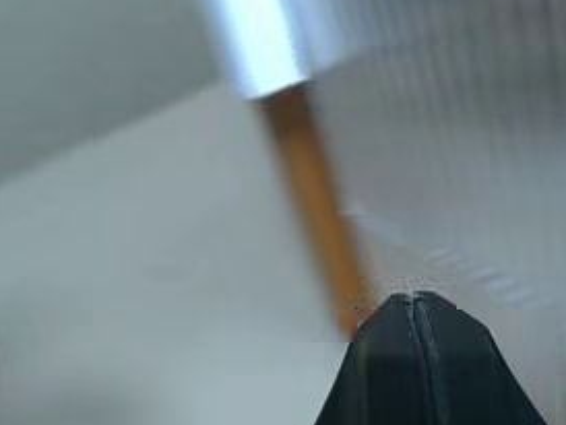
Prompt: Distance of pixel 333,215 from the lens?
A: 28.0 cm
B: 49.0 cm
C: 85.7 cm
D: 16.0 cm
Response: A

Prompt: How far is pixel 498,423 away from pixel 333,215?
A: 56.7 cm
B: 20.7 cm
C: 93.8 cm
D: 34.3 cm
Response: B

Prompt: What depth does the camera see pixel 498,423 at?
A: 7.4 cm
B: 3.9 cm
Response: A

